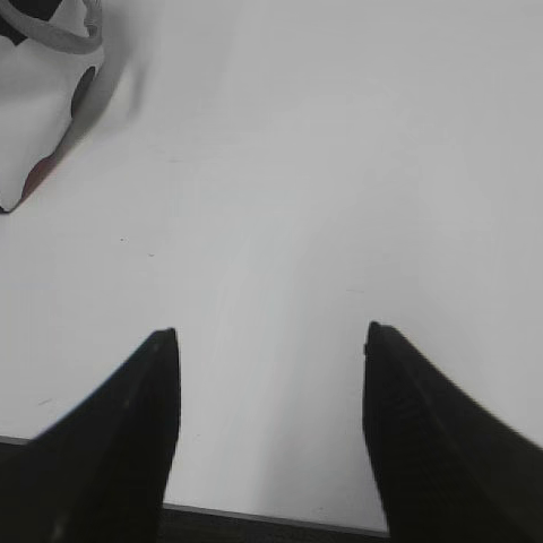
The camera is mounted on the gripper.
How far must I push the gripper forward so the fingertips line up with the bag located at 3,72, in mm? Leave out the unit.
317
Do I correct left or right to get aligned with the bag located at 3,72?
left
